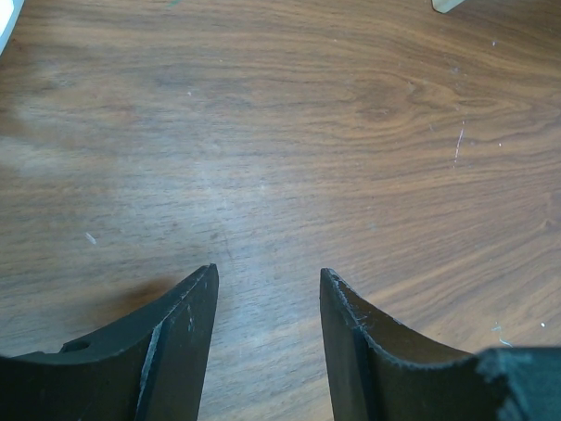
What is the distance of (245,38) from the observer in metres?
0.22

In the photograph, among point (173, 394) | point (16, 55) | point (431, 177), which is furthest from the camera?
point (431, 177)

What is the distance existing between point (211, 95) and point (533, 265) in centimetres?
32.9

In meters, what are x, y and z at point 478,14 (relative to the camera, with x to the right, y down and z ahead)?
(0.183, -0.182, 0.331)

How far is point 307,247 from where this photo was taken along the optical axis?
224 mm

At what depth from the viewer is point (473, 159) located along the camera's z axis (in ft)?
1.00

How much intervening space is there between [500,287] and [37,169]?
0.34 m

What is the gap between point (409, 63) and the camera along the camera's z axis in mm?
282

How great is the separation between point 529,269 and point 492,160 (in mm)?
109

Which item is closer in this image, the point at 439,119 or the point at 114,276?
the point at 114,276

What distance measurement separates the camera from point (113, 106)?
18.2 cm

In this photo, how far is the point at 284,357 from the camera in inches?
8.25

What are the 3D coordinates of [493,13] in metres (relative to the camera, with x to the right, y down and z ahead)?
(0.205, -0.189, 0.343)

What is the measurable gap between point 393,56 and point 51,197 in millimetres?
247

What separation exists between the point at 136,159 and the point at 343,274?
0.465 feet

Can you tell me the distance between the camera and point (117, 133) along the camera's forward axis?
0.595 feet

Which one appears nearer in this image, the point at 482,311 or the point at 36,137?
the point at 36,137

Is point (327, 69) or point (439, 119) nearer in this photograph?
point (327, 69)

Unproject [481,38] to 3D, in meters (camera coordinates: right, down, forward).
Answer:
(0.186, -0.159, 0.330)

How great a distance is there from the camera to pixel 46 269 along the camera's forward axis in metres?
0.16

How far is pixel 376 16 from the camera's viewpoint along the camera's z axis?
271 millimetres

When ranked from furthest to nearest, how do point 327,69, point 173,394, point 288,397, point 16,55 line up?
point 327,69 > point 288,397 > point 16,55 > point 173,394
